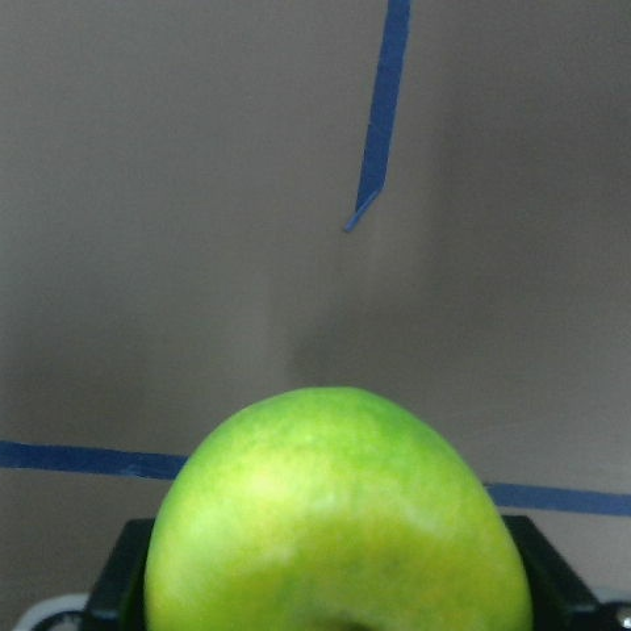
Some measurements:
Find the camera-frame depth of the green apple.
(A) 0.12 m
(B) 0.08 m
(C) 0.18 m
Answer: A
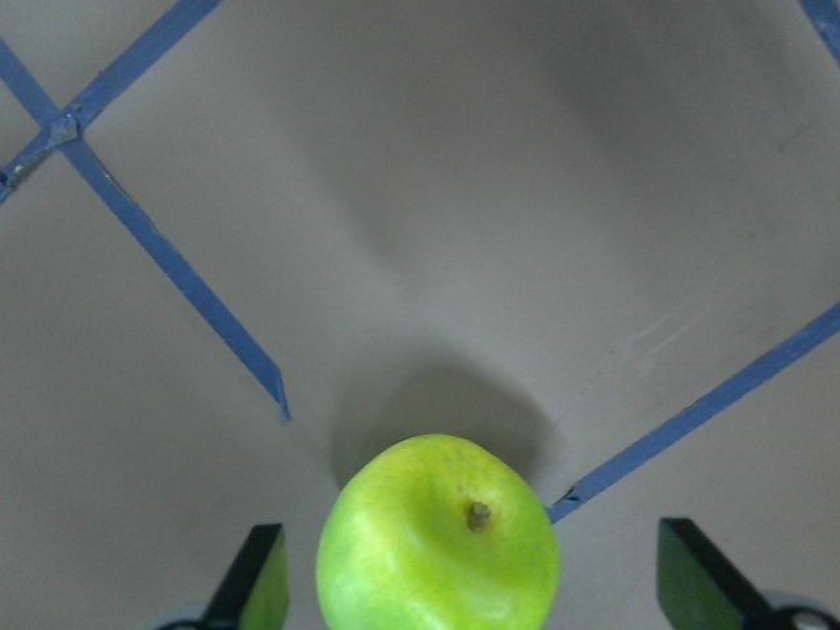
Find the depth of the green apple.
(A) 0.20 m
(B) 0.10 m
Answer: A
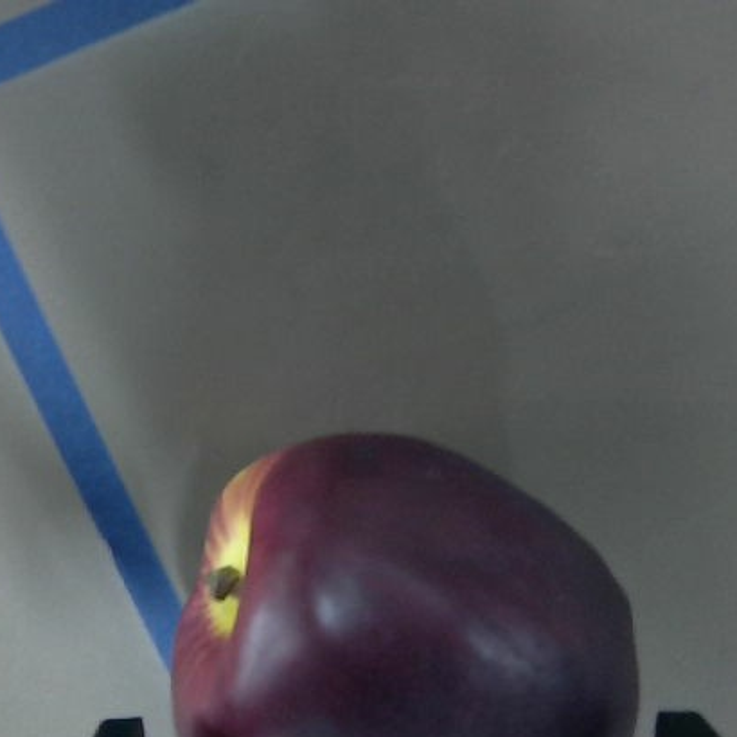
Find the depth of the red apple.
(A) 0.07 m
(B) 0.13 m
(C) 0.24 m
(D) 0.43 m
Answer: B
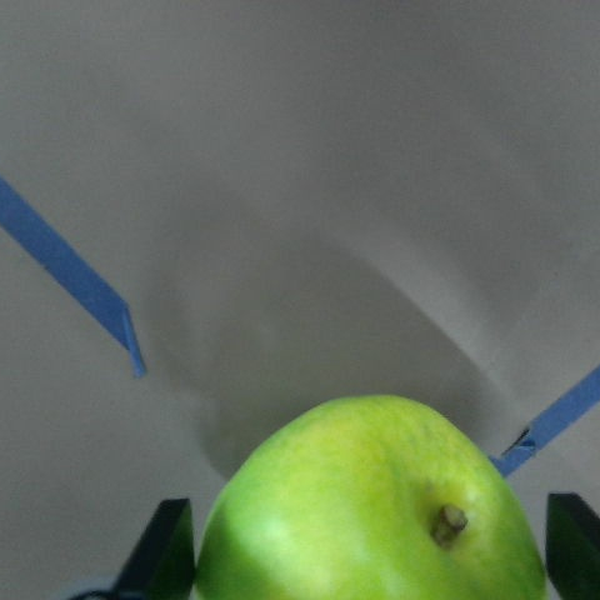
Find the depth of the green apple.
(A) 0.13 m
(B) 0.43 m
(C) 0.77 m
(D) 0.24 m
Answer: A
